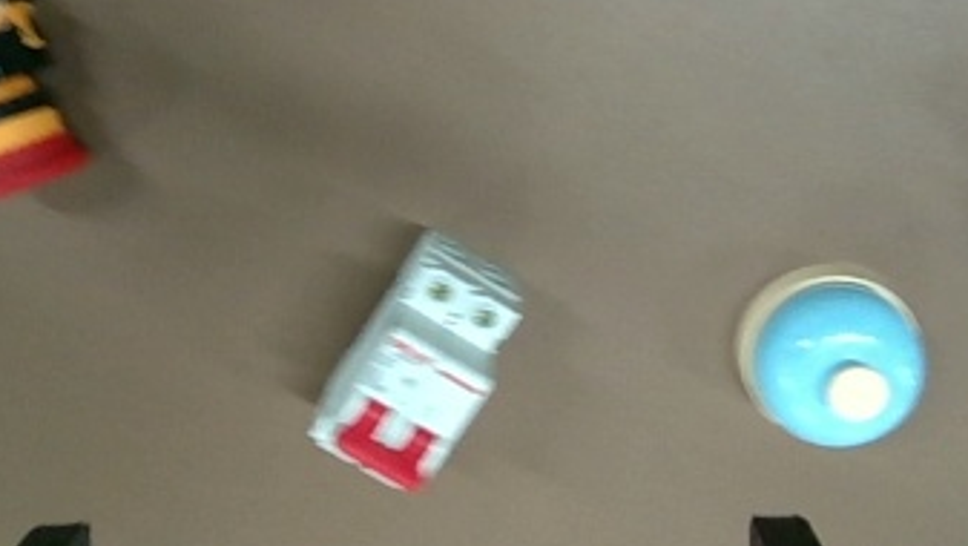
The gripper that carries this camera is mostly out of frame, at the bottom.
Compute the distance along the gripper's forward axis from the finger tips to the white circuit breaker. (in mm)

183 mm

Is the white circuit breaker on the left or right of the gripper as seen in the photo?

Left

